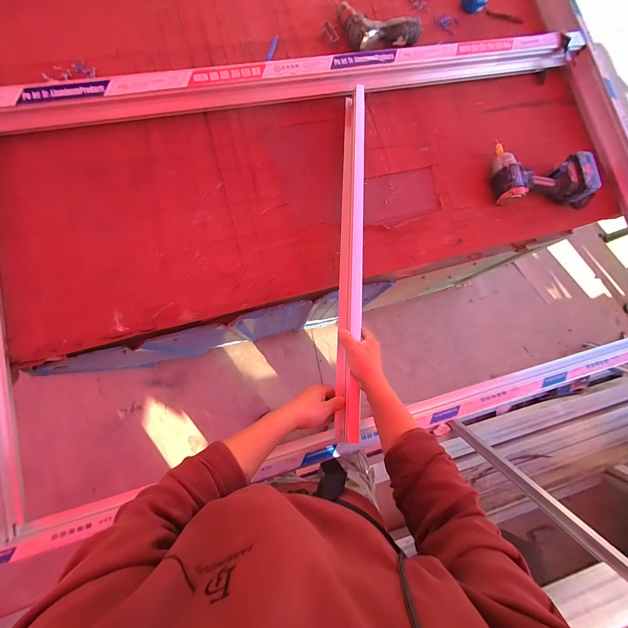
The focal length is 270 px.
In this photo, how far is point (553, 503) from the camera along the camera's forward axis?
855mm

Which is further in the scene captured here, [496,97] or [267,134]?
[496,97]

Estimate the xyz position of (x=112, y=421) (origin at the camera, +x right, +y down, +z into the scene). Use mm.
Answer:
(-930, 495, 1267)

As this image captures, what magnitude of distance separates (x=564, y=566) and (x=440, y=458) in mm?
1580

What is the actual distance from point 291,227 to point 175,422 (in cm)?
106.5

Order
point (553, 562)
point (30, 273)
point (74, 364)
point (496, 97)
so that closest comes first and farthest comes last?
point (30, 273) → point (74, 364) → point (496, 97) → point (553, 562)

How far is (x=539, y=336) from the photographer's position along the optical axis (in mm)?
1551

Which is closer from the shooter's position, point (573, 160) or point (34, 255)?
point (34, 255)

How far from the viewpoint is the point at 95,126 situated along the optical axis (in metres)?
0.633

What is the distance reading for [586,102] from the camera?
2.671 feet

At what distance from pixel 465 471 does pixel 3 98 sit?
77.90 inches

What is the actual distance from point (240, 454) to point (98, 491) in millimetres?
1296

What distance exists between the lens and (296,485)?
42.4 cm

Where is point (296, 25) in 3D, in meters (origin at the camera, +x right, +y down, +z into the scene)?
(-0.048, -0.796, 0.757)

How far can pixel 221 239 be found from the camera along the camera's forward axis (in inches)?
25.53

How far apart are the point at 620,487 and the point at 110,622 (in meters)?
2.074

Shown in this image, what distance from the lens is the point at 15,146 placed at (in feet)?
1.972

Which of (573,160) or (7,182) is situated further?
(573,160)

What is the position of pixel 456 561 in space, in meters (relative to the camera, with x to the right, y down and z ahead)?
(0.148, 0.256, 0.284)

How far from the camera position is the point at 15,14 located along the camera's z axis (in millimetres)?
646

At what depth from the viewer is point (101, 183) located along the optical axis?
25.10 inches

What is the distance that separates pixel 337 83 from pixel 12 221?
815 millimetres

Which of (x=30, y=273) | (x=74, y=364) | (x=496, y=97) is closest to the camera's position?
(x=30, y=273)
